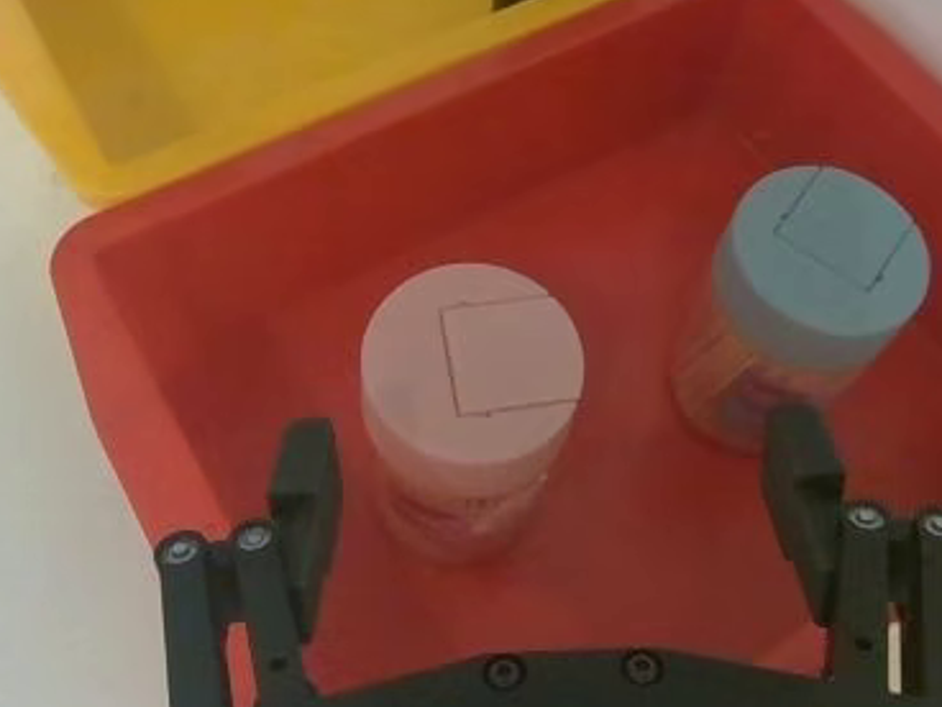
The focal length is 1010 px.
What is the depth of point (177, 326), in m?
0.283
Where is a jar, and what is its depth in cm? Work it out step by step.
Pixel: (817, 280)
Opposite edges: (717, 247), (861, 370)
Span in the image = √((861 − 717)² + (370 − 247)²) = 189 px
Physical span ≈ 4.6 cm
Depth = focal length × physical span / span in the image = 1010 × 4.6 / 189 = 24.6 cm
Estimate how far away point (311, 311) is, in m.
0.311
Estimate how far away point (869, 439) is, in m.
0.303
